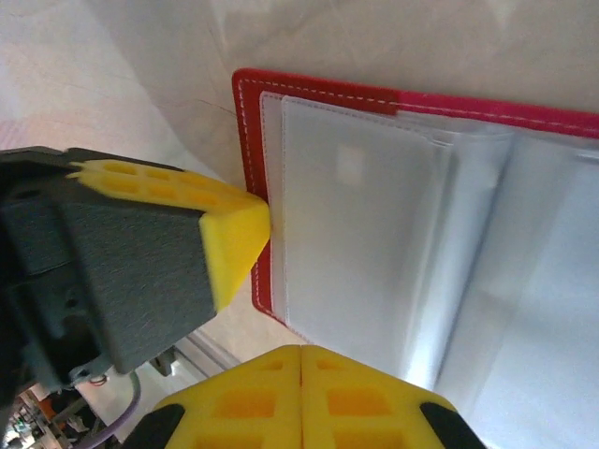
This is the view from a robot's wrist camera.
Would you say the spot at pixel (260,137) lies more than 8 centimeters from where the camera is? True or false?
True
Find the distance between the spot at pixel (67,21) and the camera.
~17.9 centimeters
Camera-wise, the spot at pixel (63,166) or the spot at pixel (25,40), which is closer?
The spot at pixel (63,166)
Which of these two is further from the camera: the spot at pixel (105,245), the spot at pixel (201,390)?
The spot at pixel (105,245)
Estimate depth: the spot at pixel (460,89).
~8.3 centimeters
